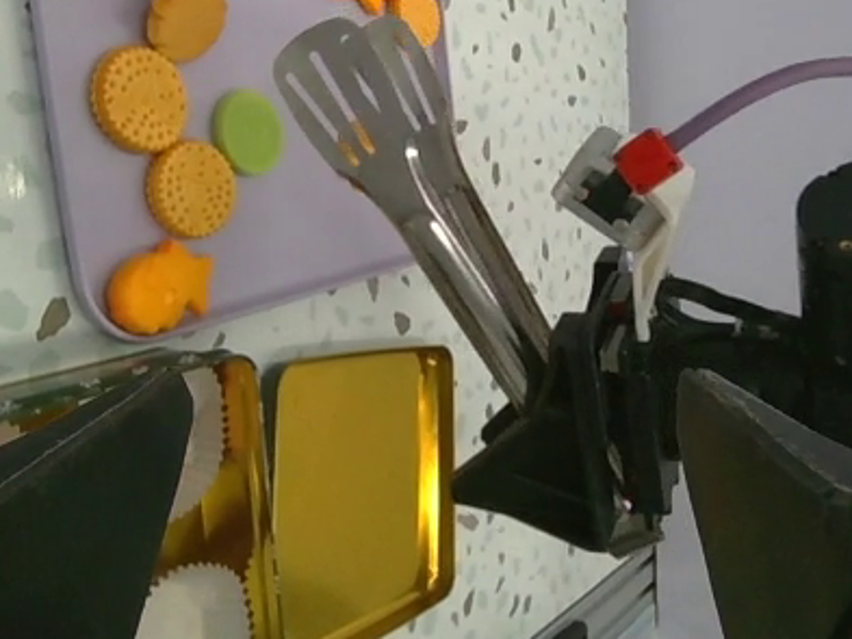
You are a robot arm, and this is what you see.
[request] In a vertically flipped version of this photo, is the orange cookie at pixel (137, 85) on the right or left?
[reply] left
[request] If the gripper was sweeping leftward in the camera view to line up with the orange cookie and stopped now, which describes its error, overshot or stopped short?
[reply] stopped short
